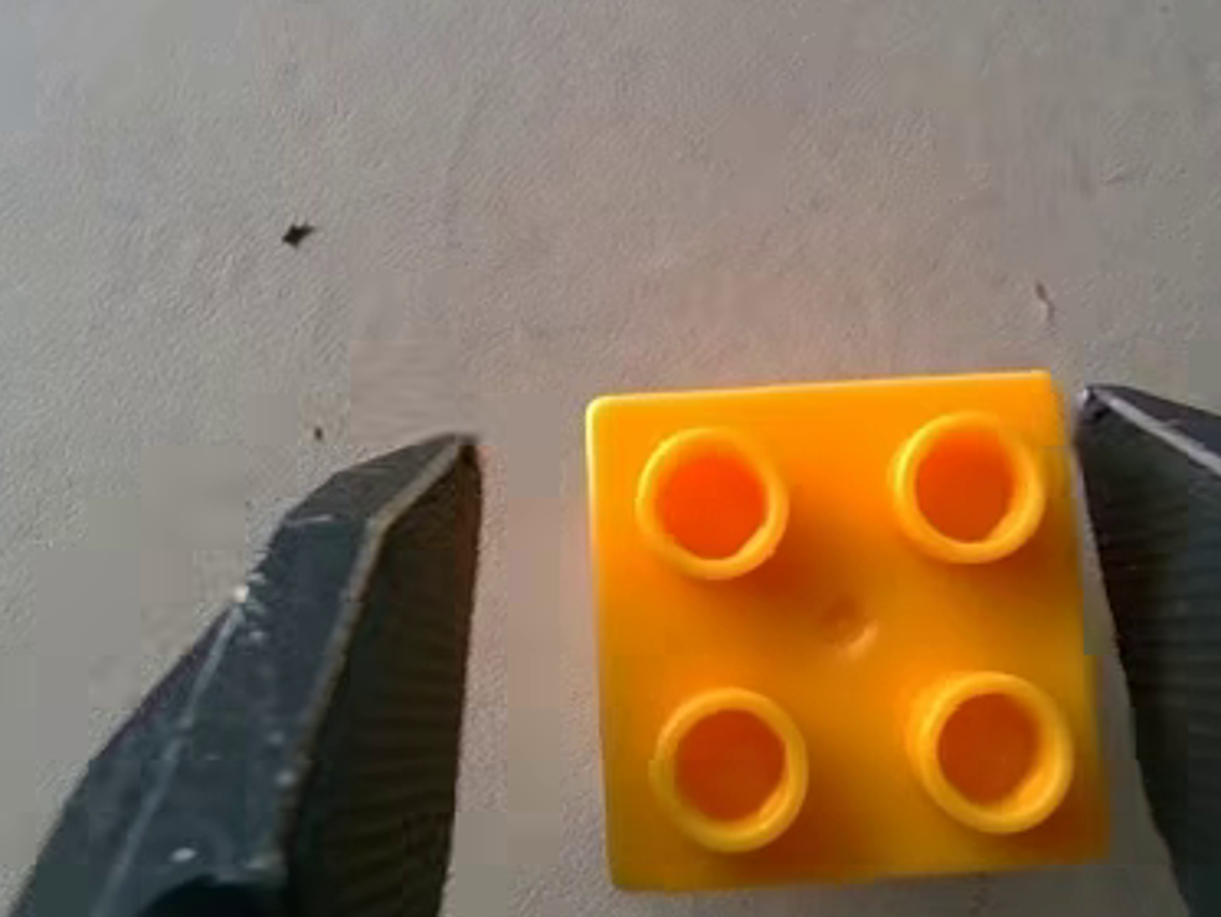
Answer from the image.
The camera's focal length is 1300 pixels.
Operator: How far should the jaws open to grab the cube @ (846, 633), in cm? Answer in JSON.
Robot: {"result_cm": 3.5}
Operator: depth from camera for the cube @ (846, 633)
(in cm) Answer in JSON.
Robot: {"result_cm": 9.1}
